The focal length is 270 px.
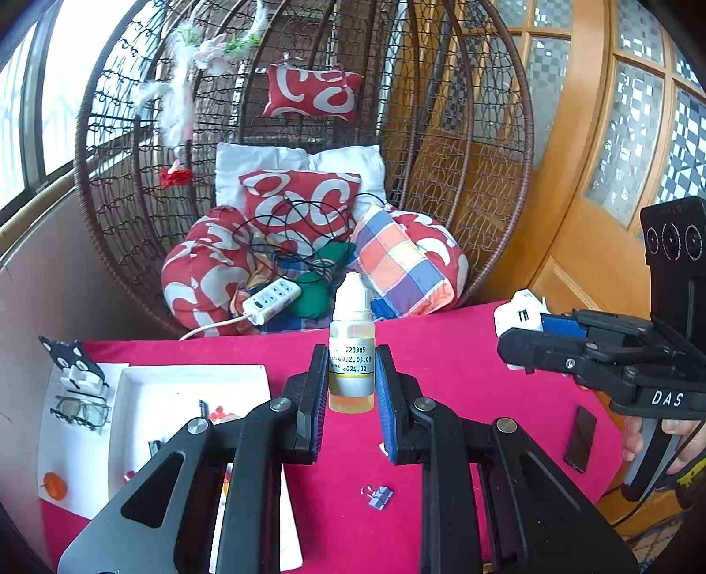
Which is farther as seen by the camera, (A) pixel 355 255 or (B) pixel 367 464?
(A) pixel 355 255

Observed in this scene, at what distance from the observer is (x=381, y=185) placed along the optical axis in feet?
2.838

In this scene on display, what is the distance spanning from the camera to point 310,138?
0.865 m

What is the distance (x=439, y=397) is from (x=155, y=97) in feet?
2.673

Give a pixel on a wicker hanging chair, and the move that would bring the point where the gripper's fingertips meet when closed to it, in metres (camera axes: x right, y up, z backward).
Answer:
(409,136), offset (0.202, 0.546, -0.666)

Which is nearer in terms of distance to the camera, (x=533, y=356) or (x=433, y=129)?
(x=533, y=356)

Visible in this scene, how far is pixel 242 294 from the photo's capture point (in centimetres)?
50.0

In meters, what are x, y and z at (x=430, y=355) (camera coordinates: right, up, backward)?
(0.158, -0.129, -0.501)

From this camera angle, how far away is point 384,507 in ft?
0.916

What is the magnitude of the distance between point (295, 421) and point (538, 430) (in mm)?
541

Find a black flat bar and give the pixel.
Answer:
(580, 437)

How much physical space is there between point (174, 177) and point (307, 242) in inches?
16.92

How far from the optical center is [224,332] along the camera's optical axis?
458mm

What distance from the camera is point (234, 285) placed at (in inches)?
19.90

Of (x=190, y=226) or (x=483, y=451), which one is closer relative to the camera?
(x=483, y=451)

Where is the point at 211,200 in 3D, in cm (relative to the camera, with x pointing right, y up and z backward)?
(-41.7, 26.7, -71.6)

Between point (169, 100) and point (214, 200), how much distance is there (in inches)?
14.95

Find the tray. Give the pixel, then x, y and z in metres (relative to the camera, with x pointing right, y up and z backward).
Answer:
(145,398), at (-0.325, -0.174, -0.317)

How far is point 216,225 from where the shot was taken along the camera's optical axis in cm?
58.7

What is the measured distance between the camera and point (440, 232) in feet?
2.022
